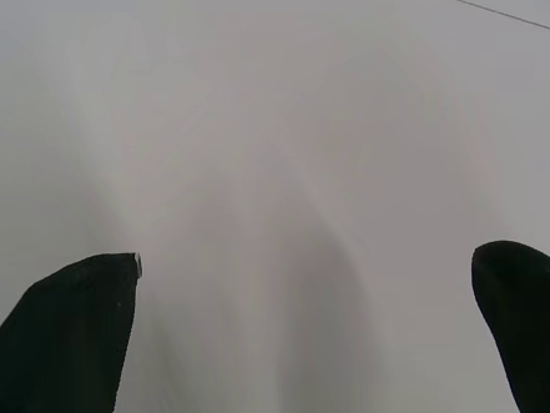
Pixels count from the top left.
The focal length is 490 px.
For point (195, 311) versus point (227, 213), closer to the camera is point (195, 311).
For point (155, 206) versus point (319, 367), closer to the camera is point (319, 367).
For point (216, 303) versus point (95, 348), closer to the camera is point (95, 348).
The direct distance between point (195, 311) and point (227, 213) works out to 34 mm.
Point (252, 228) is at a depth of 154 mm.
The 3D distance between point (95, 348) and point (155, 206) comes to 79 mm.
